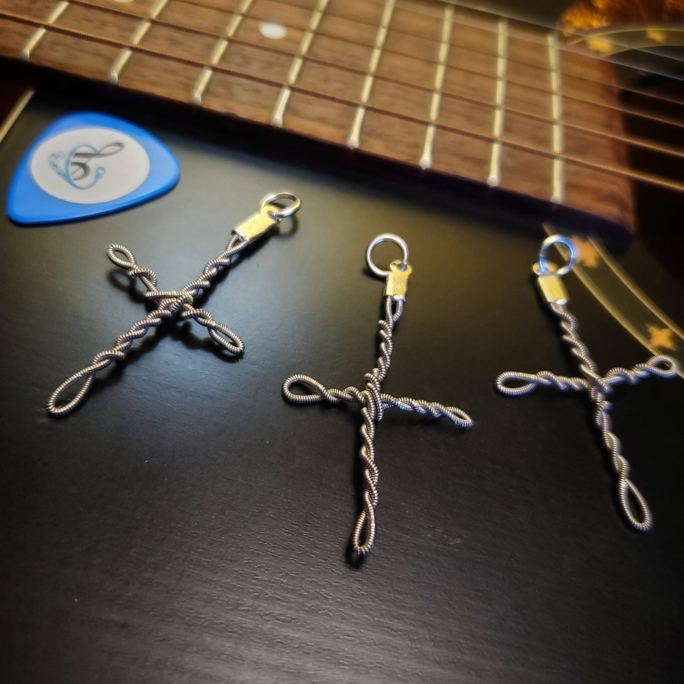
To grasp the wire cross pendant at (375, 392), what opening width is needed? Tell me briefly.
roughly 2.8 centimeters

Can you tell how far the wire cross pendant at (375, 392) is from the camera? Tell me briefly.
The camera is 13.6 centimeters from the wire cross pendant at (375, 392).

Okay, and how long is the blue guitar pick at (89, 170)? Tell me briefly.
Maybe 2.8 centimeters.

